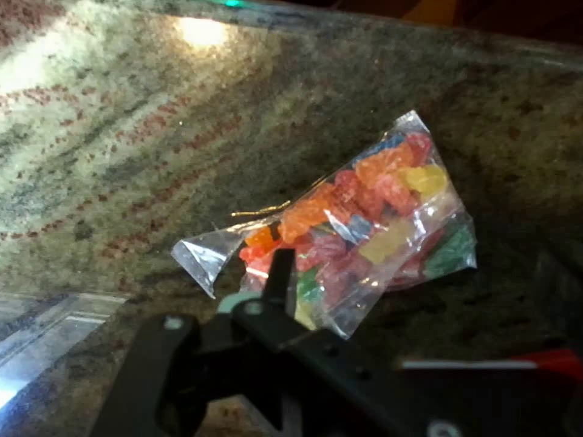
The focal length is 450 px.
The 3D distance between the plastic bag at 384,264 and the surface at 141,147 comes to 5in.
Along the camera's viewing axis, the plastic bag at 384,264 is 8in out.
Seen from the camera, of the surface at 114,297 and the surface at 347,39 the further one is the surface at 114,297.
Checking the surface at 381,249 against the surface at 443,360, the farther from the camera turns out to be the surface at 443,360.
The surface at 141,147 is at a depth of 9in.
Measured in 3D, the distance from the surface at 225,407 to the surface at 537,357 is 7in.
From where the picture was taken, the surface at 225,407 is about 10in away.
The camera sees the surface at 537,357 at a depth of 9in.
